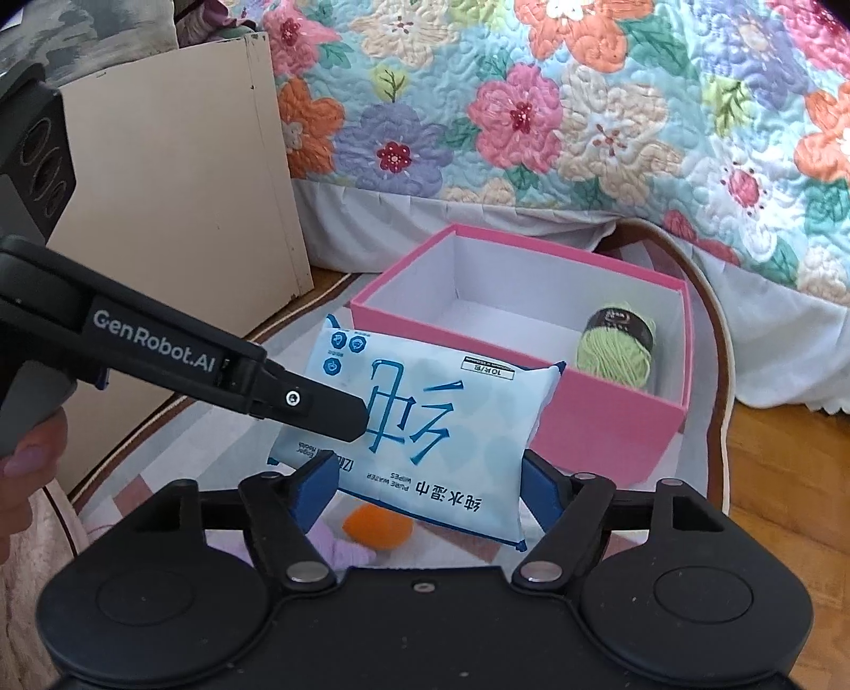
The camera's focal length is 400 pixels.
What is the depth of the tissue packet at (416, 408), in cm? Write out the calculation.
Actual size ≈ 7.0 cm
Edge pixels: (395, 510), (430, 344)
Apparent size = √((430 − 395)² + (510 − 344)²) = 170 px
Distance from the camera = focal length × actual size ÷ apparent size = 400 × 7.0 ÷ 170 = 16.5 cm
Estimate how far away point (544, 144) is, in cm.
41.6
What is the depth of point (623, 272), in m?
0.38
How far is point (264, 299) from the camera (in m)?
0.51
